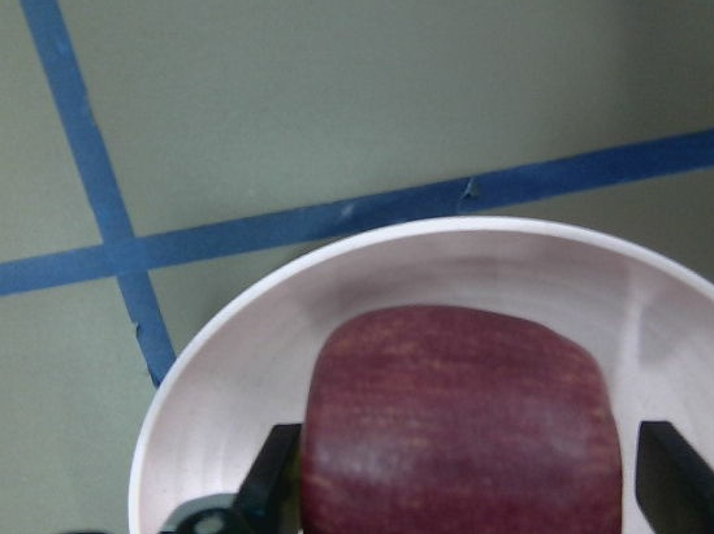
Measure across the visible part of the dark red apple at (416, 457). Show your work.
Physical size: about 6.5 cm
Opposite edges: (302, 457), (619, 457)
Size in pixels = 619 - 302 = 317 px
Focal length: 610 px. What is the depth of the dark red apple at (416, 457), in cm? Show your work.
Depth = focal length * physical size / size in pixels = 610 * 6.5 / 317 = 12.5 cm
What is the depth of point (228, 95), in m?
0.16
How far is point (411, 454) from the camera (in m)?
0.12
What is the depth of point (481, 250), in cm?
15.2
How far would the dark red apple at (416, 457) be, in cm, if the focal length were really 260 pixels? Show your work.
Depth = focal length * physical size / size in pixels = 260 * 6.5 / 317 = 5.3 cm
